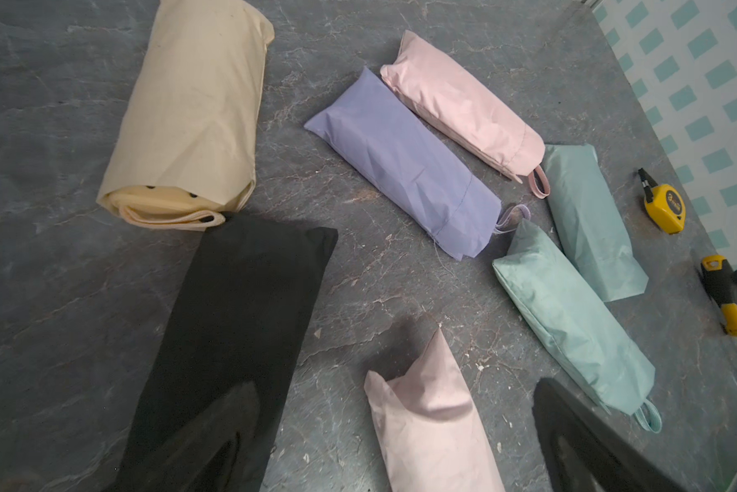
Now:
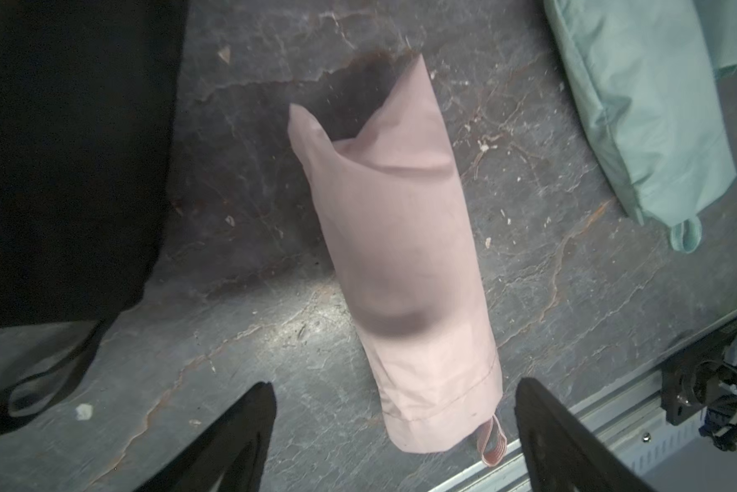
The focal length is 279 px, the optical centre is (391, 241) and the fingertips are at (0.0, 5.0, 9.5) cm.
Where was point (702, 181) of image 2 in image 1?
[634, 377]
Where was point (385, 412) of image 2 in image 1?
out of view
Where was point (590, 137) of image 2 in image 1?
[549, 350]
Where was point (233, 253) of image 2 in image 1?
[305, 490]
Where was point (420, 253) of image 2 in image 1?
[462, 476]
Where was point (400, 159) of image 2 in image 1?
[440, 403]
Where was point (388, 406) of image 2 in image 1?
out of view
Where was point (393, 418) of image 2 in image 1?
out of view
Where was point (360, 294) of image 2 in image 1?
out of view
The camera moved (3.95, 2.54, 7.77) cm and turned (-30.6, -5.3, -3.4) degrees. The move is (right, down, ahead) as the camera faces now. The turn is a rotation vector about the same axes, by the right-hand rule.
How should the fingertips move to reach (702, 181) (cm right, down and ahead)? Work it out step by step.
Same point in image 1: (634, 377)
Lens distortion: small, but non-square pixels can throw off triangulation
Estimated depth ~ 17.5 cm
Right of the camera ~ 19.6 cm
Down from the camera ~ -3.6 cm
Offset = (right, down, depth) - fingertips = (19.6, -3.6, 17.5) - (0.0, 5.0, 9.5) = (19.6, -8.6, 8.0) cm
Would the fingertips close on that exact spot? no
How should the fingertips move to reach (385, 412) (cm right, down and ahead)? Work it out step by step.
Same point in image 1: out of view, so can't triangulate
Estimated depth ~ 14.9 cm
Right of the camera ~ -0.4 cm
Down from the camera ~ 8.5 cm
Offset = (right, down, depth) - fingertips = (-0.4, 8.5, 14.9) - (0.0, 5.0, 9.5) = (-0.4, 3.5, 5.4) cm
Would the fingertips close on that exact spot? no
